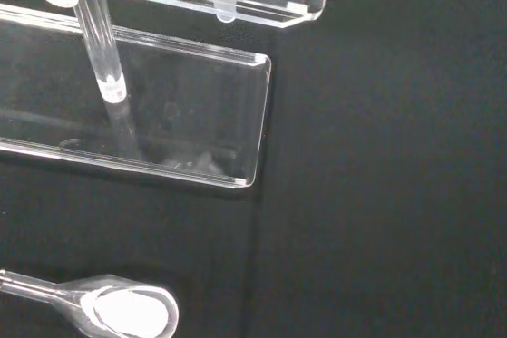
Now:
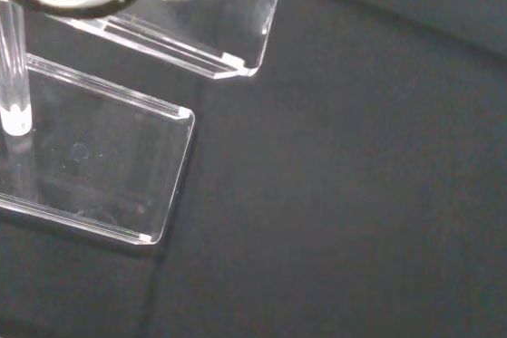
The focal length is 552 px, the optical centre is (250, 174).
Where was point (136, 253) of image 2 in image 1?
[234, 196]
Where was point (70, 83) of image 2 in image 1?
[152, 47]
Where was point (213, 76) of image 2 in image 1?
[281, 25]
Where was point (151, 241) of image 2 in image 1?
[246, 184]
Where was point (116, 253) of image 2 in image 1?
[217, 198]
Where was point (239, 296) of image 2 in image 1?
[335, 225]
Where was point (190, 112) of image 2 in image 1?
[265, 57]
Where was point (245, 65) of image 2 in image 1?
[309, 10]
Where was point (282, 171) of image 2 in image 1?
[363, 102]
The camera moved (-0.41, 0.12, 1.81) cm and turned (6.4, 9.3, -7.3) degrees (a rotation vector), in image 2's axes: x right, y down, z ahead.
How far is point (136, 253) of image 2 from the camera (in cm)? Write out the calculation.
Same point in image 1: (234, 196)
Lens distortion: small
Corrected for the turn = (234, 196) rotated by (-6.4, -9.3, 7.3) degrees = (136, 251)
Parallax in y = 251 − 253 = -2 px, too small to triangulate
Estimated depth ≈ 33.1 cm
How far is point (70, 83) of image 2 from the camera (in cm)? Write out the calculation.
Same point in image 1: (152, 47)
Lens distortion: small
Corrected for the turn = (152, 47) rotated by (-6.4, -9.3, 7.3) degrees = (73, 89)
Parallax in y = 89 − 83 = 6 px, too small to triangulate
Estimated depth ≈ 35.5 cm
